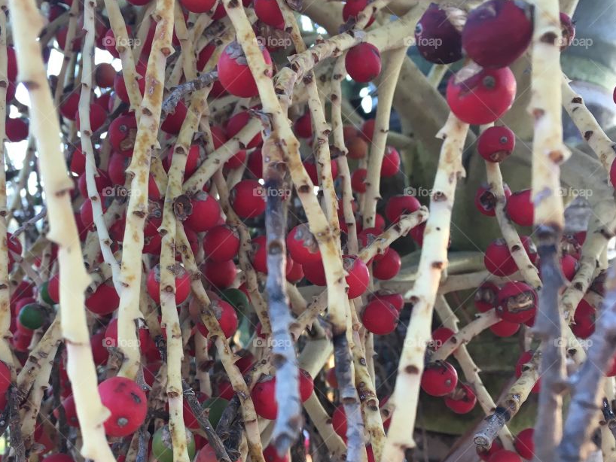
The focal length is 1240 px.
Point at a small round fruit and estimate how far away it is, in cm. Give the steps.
Location: (498, 32)
Edge pixels: (468, 57), (529, 5)
Size in pixels = sqrt((529 - 468)**2 + (57 - 5)**2) = 80 px
True size ~ 1.5 cm
Depth = focal length * true size / size in pixels = 1240 * 1.5 / 80 = 23.2 cm
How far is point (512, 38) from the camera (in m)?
0.233
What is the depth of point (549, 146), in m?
0.200
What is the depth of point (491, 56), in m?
0.237
